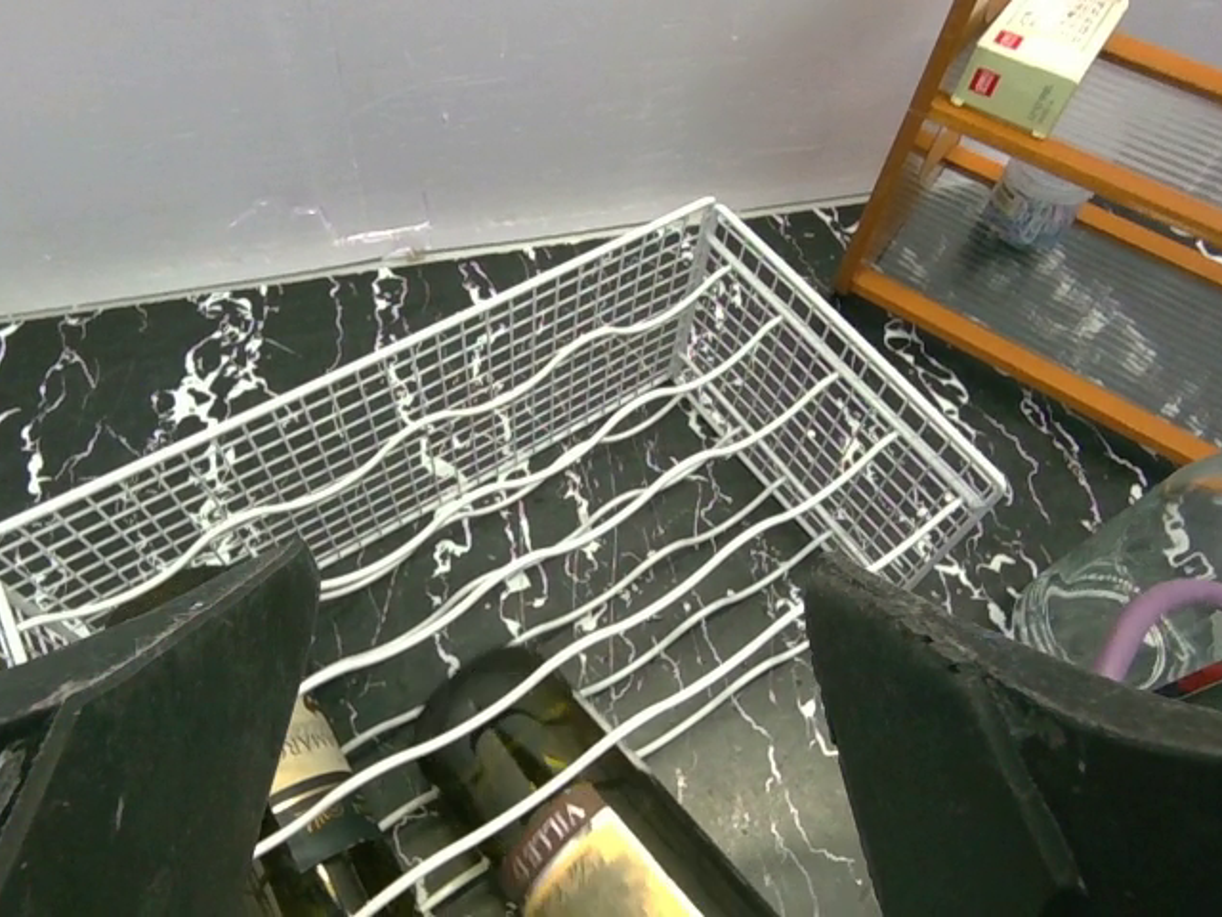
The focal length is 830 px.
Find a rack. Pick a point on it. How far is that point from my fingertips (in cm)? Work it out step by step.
Where the fingertips would meet: pixel (554, 565), depth ≈ 14.9 cm
Rack: pixel (1198, 316), depth ≈ 58.7 cm
Forward = object depth - fingertip depth = 58.7 - 14.9 = 43.8 cm
Right of the fingertips ≈ 45.6 cm
Down from the fingertips ≈ -12.6 cm
Distance = sqrt(forward^2 + right^2 + down^2) = sqrt(43.8^2 + 45.6^2 + (-12.6)^2) = 64.5 cm
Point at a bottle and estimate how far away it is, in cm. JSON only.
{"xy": [608, 851], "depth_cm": 29.8}
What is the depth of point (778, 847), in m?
0.40
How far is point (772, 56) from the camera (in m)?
0.55
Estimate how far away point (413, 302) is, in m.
0.57
